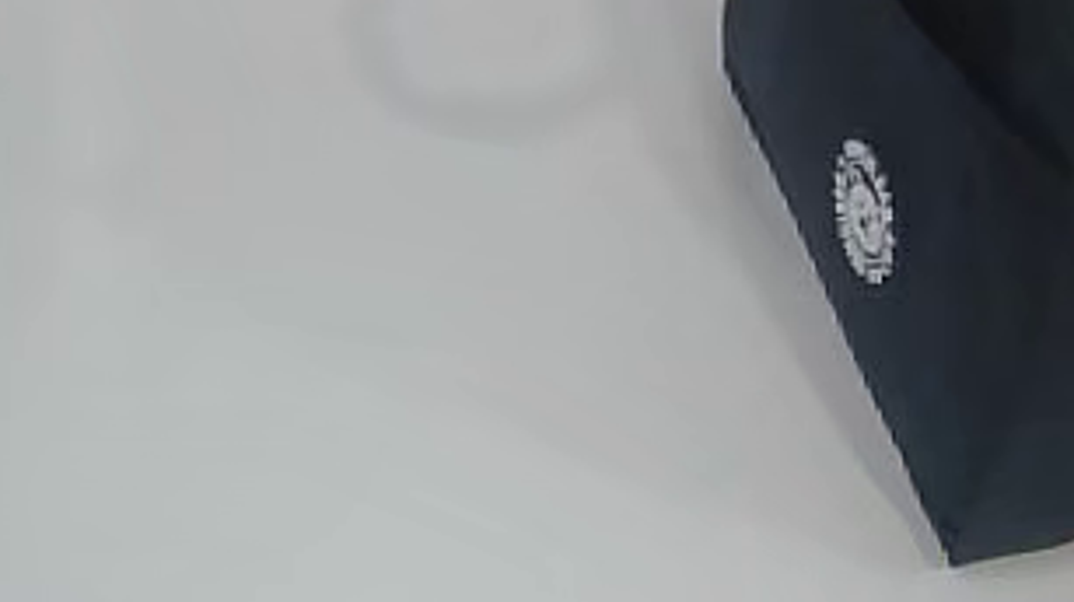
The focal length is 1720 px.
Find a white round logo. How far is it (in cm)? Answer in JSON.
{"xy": [862, 187], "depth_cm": 40.6}
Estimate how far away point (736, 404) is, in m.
0.453
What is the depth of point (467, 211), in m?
0.501
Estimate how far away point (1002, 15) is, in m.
0.321
